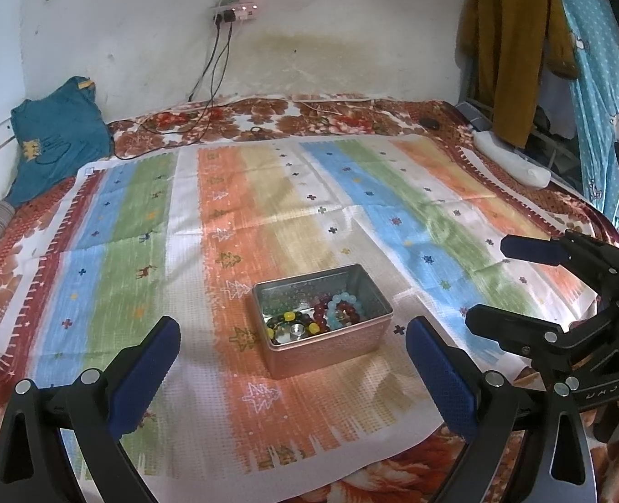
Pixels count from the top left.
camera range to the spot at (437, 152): 89.7 centimeters
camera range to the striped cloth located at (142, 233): 45.2 centimeters
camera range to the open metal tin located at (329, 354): 29.1 centimeters
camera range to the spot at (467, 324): 12.6 centimeters
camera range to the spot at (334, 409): 25.6 centimeters
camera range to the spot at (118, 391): 6.0 centimeters
